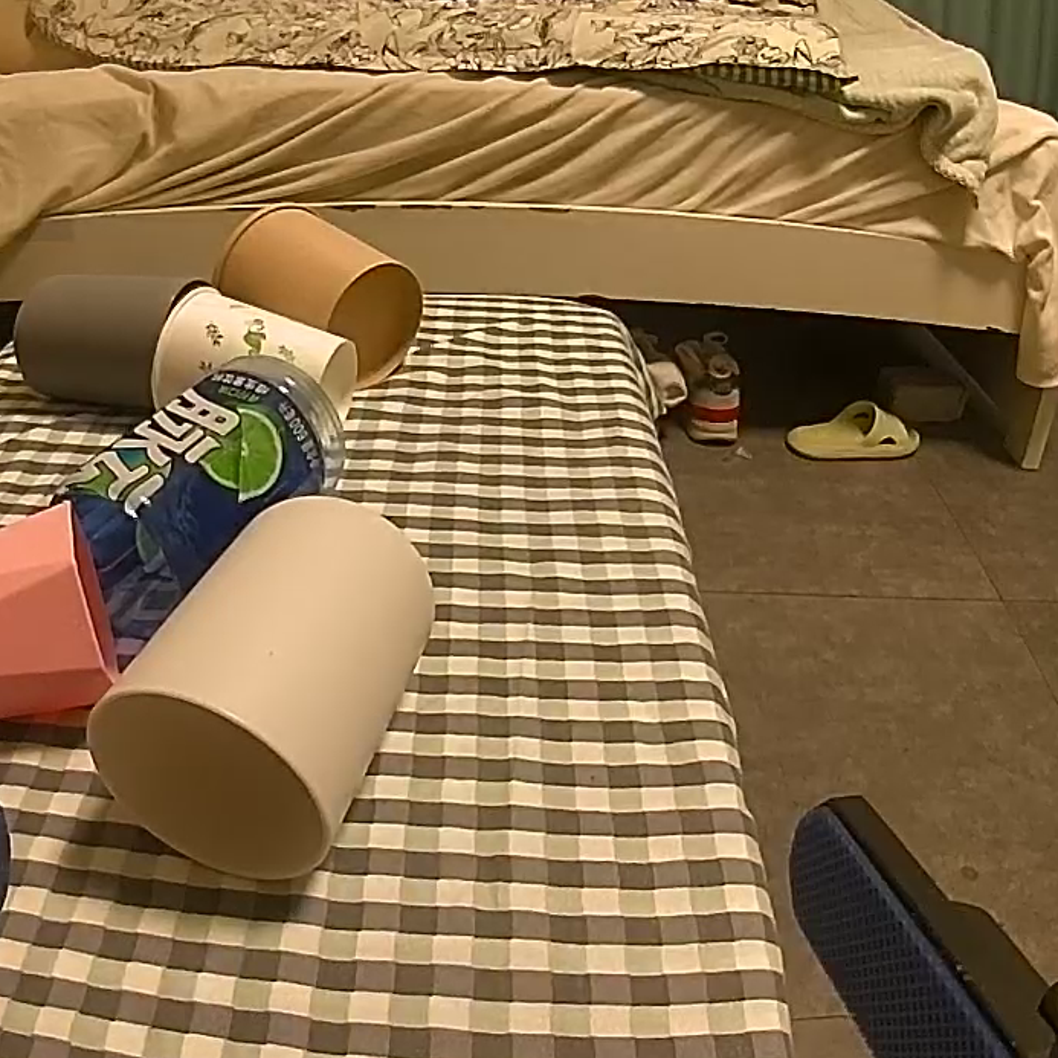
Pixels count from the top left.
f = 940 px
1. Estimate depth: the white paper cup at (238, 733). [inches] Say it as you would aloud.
eight inches
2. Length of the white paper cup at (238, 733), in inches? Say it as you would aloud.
four inches
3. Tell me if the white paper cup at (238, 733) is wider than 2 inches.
yes
